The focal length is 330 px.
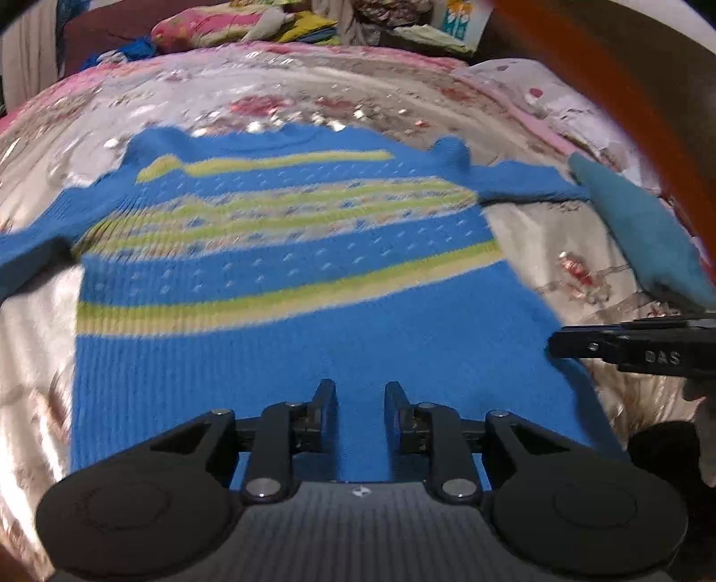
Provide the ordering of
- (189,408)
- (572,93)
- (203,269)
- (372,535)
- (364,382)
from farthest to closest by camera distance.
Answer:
(572,93) → (203,269) → (364,382) → (189,408) → (372,535)

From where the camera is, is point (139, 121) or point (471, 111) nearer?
point (139, 121)

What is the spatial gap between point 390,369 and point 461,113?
26.25 inches

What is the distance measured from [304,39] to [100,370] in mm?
1837

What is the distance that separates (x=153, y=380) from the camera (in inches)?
6.04

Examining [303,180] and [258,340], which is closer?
[258,340]

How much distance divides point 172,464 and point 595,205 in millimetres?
618

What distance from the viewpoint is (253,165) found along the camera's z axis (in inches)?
11.06

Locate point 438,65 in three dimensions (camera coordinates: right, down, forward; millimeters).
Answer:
(281, -897, 957)

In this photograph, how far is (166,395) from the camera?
15.1 centimetres

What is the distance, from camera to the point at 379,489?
0.06 meters

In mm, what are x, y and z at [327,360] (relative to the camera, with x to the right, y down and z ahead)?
(-19, 27, 183)

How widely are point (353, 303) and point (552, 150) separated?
73.0 cm

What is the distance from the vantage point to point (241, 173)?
26.9 cm

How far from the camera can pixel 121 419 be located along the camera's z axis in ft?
0.44

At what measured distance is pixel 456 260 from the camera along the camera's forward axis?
25.8 cm

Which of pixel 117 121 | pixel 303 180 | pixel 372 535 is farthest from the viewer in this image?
pixel 117 121

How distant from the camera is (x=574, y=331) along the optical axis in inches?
7.16

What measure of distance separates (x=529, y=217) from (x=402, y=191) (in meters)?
0.16

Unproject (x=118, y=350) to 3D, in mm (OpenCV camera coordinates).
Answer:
(-142, 23, 157)

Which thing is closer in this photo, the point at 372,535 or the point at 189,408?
the point at 372,535

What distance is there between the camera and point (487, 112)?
2.302ft
